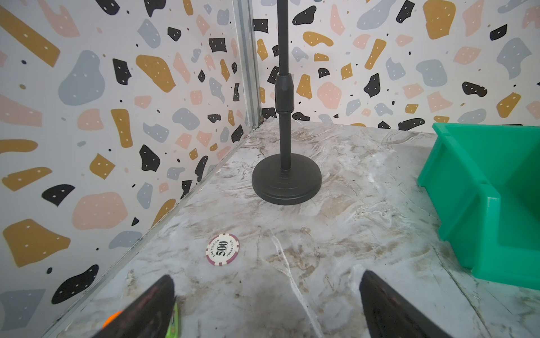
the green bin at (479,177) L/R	right
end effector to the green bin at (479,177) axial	0.101 m
